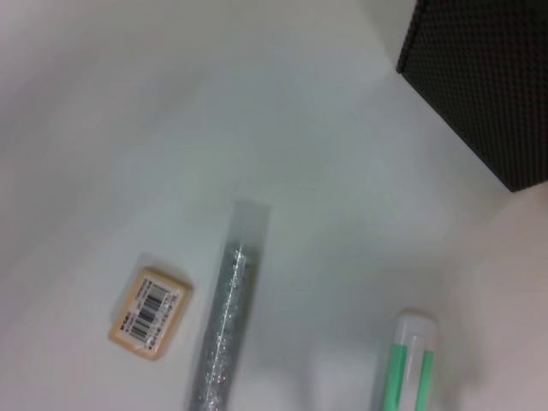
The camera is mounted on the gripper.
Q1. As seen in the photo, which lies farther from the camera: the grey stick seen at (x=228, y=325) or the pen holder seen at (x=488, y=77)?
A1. The grey stick.

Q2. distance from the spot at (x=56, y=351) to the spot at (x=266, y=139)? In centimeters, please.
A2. 12.9 cm.

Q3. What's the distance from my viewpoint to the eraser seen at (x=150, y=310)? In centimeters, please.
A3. 21.3 cm.

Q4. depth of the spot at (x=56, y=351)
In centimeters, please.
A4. 22.6 cm.

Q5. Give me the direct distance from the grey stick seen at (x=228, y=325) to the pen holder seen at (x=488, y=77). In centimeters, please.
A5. 13.1 cm.

